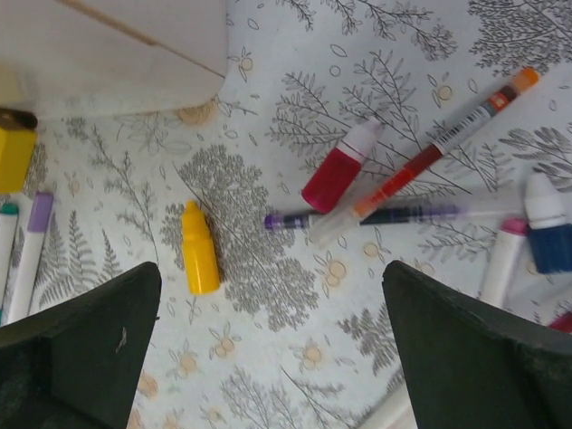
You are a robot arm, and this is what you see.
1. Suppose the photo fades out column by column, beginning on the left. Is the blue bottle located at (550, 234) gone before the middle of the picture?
no
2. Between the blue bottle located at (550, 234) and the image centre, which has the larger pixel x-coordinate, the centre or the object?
the object
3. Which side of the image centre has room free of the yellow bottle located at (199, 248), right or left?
right
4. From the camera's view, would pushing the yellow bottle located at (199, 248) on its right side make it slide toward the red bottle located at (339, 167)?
no
